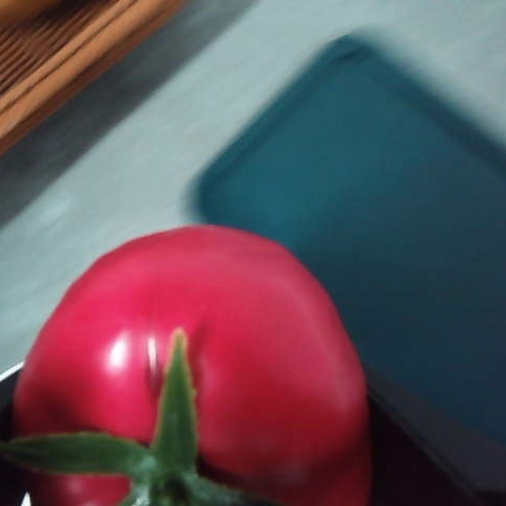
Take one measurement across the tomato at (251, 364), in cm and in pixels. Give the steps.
Real size ~ 6.2 cm
Endpoints: (54, 313), (365, 394)
Size in pixels = sqrt((365 - 54)**2 + (394 - 313)**2) = 321 px
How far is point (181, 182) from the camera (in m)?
0.281
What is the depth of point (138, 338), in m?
0.083
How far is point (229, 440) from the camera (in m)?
0.079
